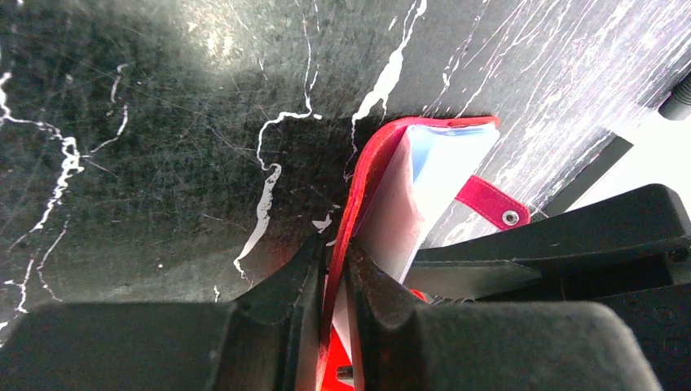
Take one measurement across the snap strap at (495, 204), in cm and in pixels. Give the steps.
Physical span ≈ 1.8 cm
Edge pixels: (485, 219), (503, 193)
Apparent span = √((503 - 485)² + (219 - 193)²) = 32 px
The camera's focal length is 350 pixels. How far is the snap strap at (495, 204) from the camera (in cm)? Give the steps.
Depth = focal length × physical span / apparent span = 350 × 1.8 / 32 = 19.7 cm
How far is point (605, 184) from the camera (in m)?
0.69
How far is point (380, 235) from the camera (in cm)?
15.0
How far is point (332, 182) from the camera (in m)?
0.15
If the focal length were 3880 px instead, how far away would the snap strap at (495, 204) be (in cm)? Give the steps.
Depth = focal length × physical span / apparent span = 3880 × 1.8 / 32 = 218.2 cm
